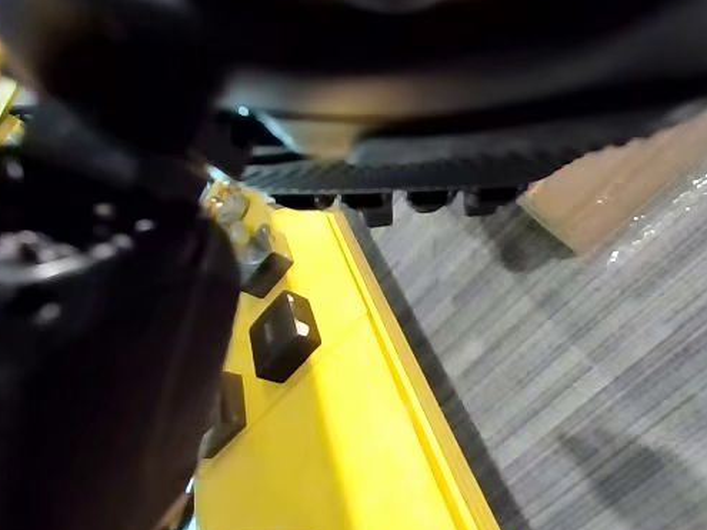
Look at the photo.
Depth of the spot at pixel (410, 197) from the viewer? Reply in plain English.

It's about 9.6 centimetres away.

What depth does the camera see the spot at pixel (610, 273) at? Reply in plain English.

Estimated at 63.5 centimetres.

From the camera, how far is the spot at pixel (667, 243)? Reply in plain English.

Maybe 60.0 centimetres.

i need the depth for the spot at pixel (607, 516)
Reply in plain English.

Somewhere near 52.6 centimetres.

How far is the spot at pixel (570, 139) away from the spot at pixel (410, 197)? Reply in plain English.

Roughly 3.9 centimetres.

